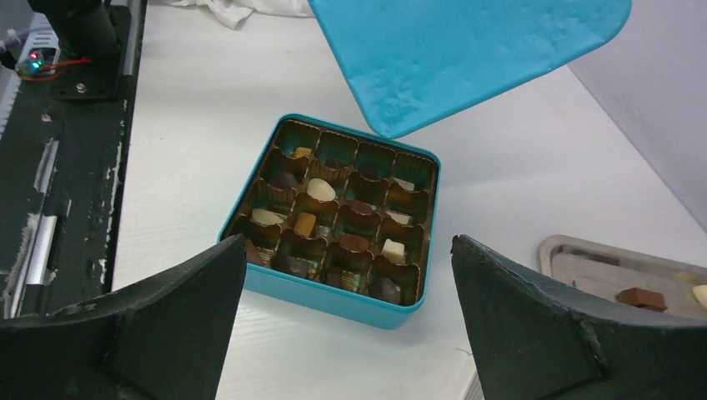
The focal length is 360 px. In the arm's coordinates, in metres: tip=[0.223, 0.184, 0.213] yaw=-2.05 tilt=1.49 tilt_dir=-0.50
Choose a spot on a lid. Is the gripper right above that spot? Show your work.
Lid: at (430, 56)
Spot straight below the gripper: (308, 349)
Error right in the picture ≈ 0.061 m
Error up in the picture ≈ 0.158 m
Picture right, in the arm's axes = (cos(yaw), sin(yaw)) = (cos(-2.05), sin(-2.05)) = (-0.461, -0.887)
Picture up, in the arm's axes = (-sin(yaw), cos(yaw)) = (0.887, -0.461)
Move = error right · picture right + error up · picture up = 0.061 · (-0.461, -0.887) + 0.158 · (0.887, -0.461) = (0.112, -0.127) m
Goal = tip + move = (0.223, 0.184) + (0.112, -0.127) = (0.335, 0.057) m
Distance to move = √(0.112² + (-0.127)²) = 0.169 m
Lined up (within 0.02 m)? 0.169 ≥ 0.02, so no
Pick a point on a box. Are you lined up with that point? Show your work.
Box: at (342, 271)
Spot straight below the gripper: (308, 349)
Error right in the picture ≈ 0.027 m
Error up in the picture ≈ 0.068 m
Picture right, in the arm's axes = (cos(yaw), sin(yaw)) = (cos(-2.05), sin(-2.05)) = (-0.461, -0.887)
Picture up, in the arm's axes = (-sin(yaw), cos(yaw)) = (0.887, -0.461)
Move = error right · picture right + error up · picture up = 0.027 · (-0.461, -0.887) + 0.068 · (0.887, -0.461) = (0.048, -0.055) m
Goal = tip + move = (0.223, 0.184) + (0.048, -0.055) = (0.271, 0.129) m
Distance to move = √(0.048² + (-0.055)²) = 0.073 m
Lined up (within 0.02 m)? 0.073 ≥ 0.02, so no
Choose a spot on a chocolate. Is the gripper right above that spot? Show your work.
Chocolate: at (383, 291)
Spot straight below the gripper: (308, 349)
Error right in the picture ≈ 0.063 m
Error up in the picture ≈ 0.045 m
Picture right, in the arm's axes = (cos(yaw), sin(yaw)) = (cos(-2.05), sin(-2.05)) = (-0.461, -0.887)
Picture up, in the arm's axes = (-sin(yaw), cos(yaw)) = (0.887, -0.461)
Move = error right · picture right + error up · picture up = 0.063 · (-0.461, -0.887) + 0.045 · (0.887, -0.461) = (0.011, -0.077) m
Goal = tip + move = (0.223, 0.184) + (0.011, -0.077) = (0.234, 0.107) m
Distance to move = √(0.011² + (-0.077)²) = 0.078 m
Lined up (within 0.02 m)? 0.078 ≥ 0.02, so no
